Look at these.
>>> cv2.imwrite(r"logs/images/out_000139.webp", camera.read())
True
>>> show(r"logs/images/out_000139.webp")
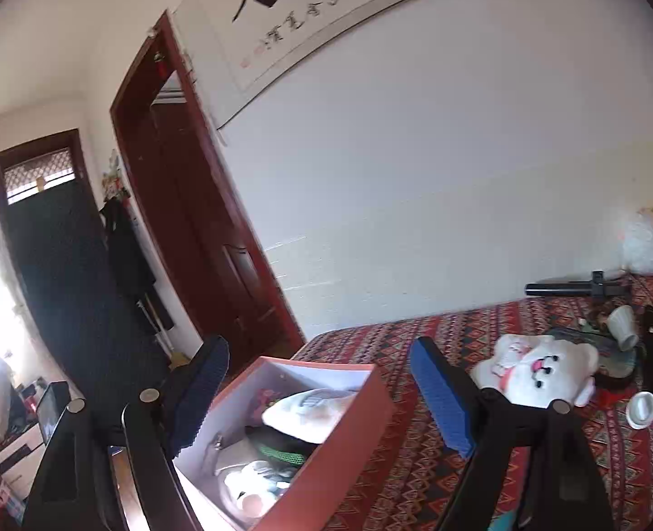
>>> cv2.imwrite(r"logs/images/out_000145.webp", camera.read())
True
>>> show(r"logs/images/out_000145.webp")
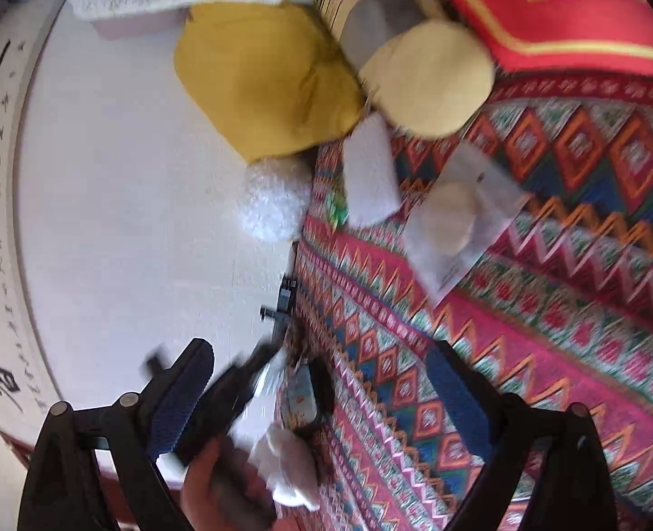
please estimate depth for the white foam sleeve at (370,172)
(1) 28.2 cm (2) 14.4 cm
1
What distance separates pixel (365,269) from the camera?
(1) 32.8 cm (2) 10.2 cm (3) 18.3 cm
1
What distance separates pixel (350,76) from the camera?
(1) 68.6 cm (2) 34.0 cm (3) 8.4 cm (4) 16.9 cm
2
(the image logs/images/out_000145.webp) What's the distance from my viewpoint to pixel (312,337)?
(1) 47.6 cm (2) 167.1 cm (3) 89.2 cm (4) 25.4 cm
1
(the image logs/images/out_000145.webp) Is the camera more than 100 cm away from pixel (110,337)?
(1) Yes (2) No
2
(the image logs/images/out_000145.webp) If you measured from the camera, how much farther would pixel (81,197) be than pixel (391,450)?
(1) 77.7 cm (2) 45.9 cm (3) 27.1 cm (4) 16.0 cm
3
